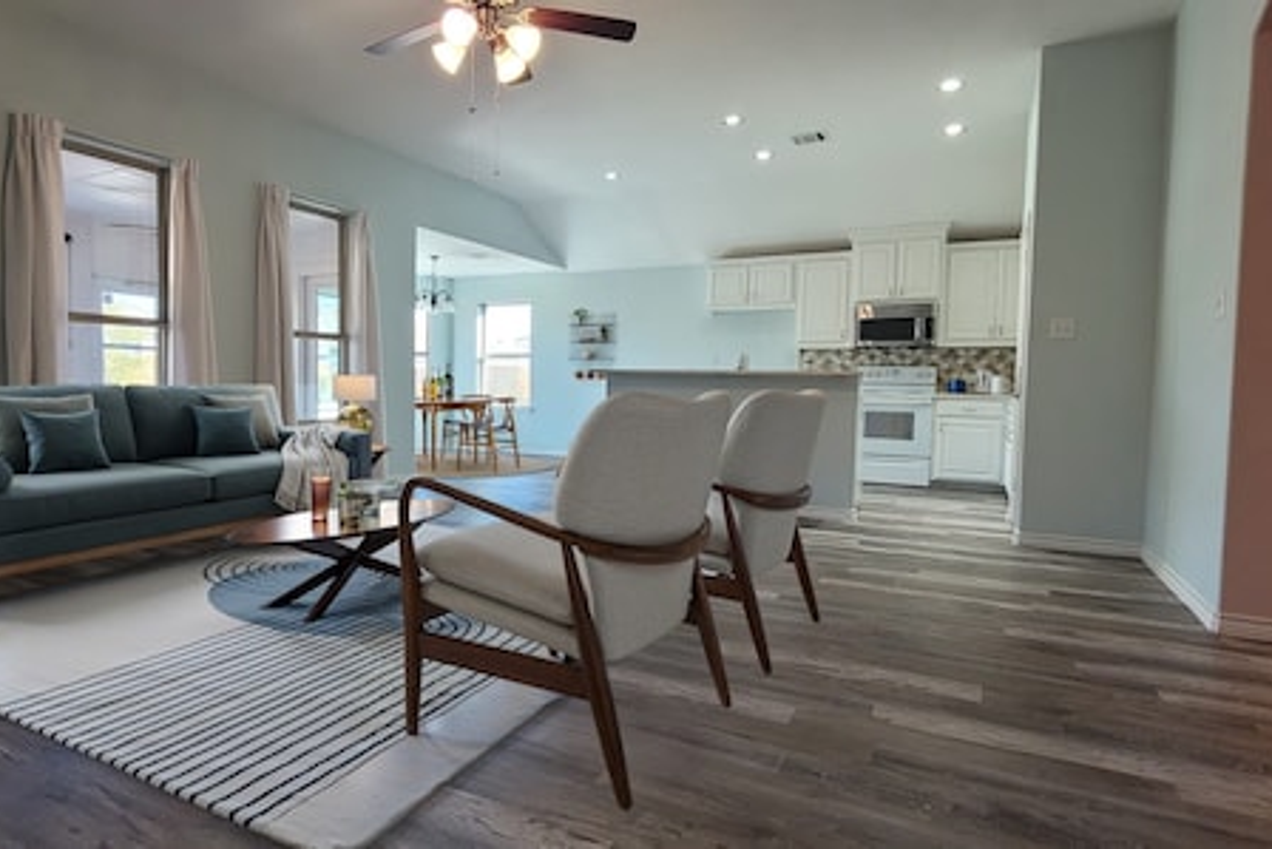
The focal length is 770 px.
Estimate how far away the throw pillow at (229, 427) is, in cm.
439.1
